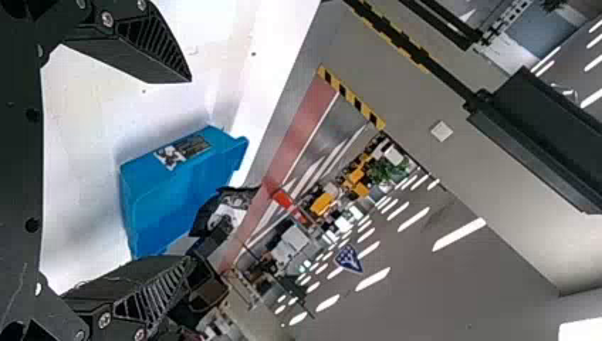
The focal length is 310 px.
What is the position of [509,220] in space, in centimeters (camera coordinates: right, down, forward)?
(159.0, 39.5, 233.2)

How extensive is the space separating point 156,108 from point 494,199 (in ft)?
8.352

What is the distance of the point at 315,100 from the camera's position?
3409mm

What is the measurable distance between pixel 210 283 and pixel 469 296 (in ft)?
10.315

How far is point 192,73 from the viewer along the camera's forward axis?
0.445m

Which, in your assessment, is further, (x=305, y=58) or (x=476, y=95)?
(x=305, y=58)

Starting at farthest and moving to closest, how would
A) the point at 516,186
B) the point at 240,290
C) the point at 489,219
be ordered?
the point at 240,290 → the point at 489,219 → the point at 516,186

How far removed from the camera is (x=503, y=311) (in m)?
2.802

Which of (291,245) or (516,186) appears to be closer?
(516,186)

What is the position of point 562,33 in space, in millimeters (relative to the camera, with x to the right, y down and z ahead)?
(7563, -3937, 8808)

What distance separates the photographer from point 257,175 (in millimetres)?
3824

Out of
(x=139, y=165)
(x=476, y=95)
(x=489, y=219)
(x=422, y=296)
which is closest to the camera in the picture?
(x=139, y=165)

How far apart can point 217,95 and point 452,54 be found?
93.49 inches

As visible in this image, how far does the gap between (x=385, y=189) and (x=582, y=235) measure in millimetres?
8355

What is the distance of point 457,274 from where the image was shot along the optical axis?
12.761 ft

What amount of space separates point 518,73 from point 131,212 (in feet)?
5.291

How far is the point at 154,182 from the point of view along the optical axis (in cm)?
45.4

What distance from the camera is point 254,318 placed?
659.6cm

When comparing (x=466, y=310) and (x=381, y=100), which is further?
(x=466, y=310)

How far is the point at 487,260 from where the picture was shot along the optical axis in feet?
11.844

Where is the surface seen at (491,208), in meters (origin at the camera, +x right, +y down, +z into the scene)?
(1.481, 0.302, 2.371)

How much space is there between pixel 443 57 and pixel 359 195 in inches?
304.09

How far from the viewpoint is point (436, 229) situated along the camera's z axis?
18.141 feet
